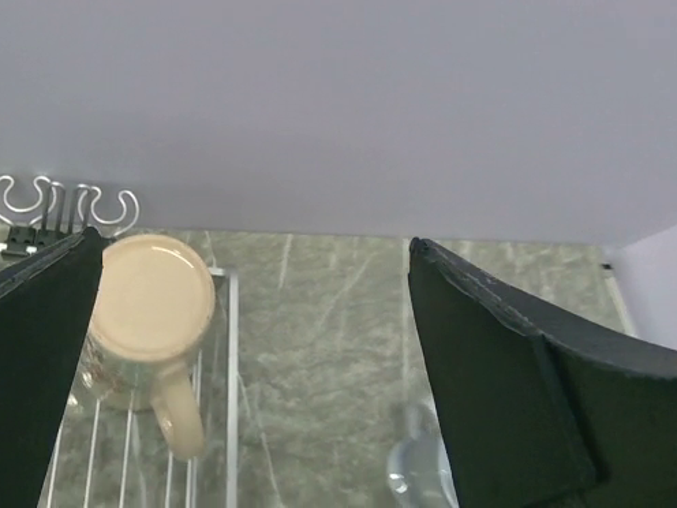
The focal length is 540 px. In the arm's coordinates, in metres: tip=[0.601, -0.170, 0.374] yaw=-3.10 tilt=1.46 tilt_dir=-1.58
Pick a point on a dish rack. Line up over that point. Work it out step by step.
Dish rack: pixel (111, 456)
Going straight down, the gripper lands at: (125, 394)
Offset right in the image ≈ 0.013 m, after correcting for the viewing angle (in raw pixels, the point is left of the landing spot)
Offset up in the image ≈ -0.023 m
Image right, in the arm's axes = (cos(yaw), sin(yaw)) = (cos(-3.10), sin(-3.10)) = (-0.999, -0.042)
Image up, in the arm's axes = (-sin(yaw), cos(yaw)) = (0.042, -0.999)
Move = offset right × image right + offset up × image up = 0.013 × (-0.999, -0.042) + (-0.023) × (0.042, -0.999) = (-0.014, 0.022) m
New position = tip + move = (0.601, -0.170) + (-0.014, 0.022) = (0.587, -0.148) m
Length of the move = √((-0.014)² + 0.022²) = 0.026 m
Lined up before moving (within 0.02 m)? 0.026 ≥ 0.02, so no
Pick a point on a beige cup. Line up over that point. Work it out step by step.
Beige cup: pixel (157, 297)
Going straight down, the gripper lands at: (125, 394)
Offset right in the image ≈ 0.002 m
Offset up in the image ≈ 0.042 m
Image right, in the arm's axes = (cos(yaw), sin(yaw)) = (cos(-3.10), sin(-3.10)) = (-0.999, -0.042)
Image up, in the arm's axes = (-sin(yaw), cos(yaw)) = (0.042, -0.999)
Move = offset right × image right + offset up × image up = 0.002 × (-0.999, -0.042) + 0.042 × (0.042, -0.999) = (0.000, -0.042) m
New position = tip + move = (0.601, -0.170) + (0.000, -0.042) = (0.601, -0.212) m
Length of the move = √(0.000² + (-0.042)²) = 0.042 m
Lined up before moving (within 0.02 m)? 0.042 ≥ 0.02, so no
